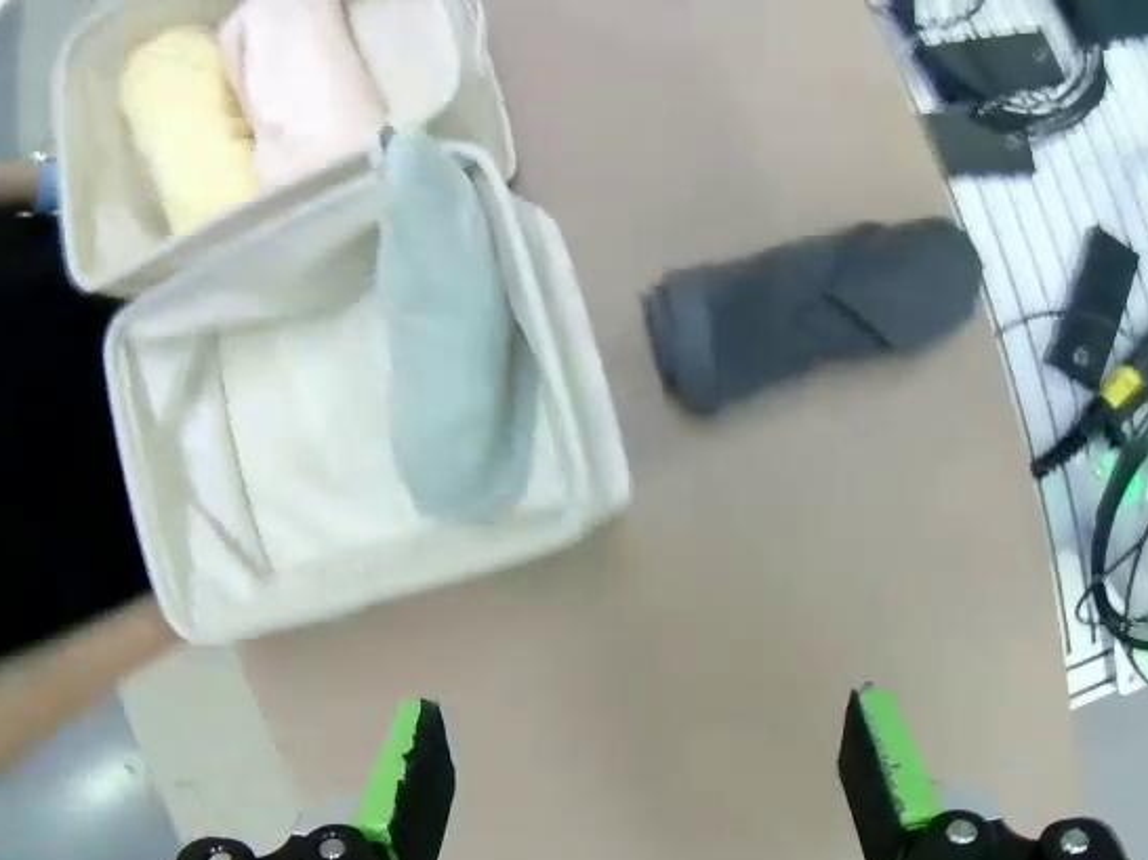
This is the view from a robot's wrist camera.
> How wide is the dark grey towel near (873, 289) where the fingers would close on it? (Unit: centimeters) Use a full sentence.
The estimated width of the dark grey towel near (873, 289) is 7 centimeters.
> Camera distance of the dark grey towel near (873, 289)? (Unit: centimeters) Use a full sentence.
Measured from the camera, the dark grey towel near (873, 289) is 40 centimeters away.
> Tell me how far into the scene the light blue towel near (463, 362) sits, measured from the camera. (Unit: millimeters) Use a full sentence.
The camera is separated from the light blue towel near (463, 362) by 387 millimeters.
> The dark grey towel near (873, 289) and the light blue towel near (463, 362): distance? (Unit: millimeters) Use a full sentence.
From the dark grey towel near (873, 289) to the light blue towel near (463, 362) it is 230 millimeters.
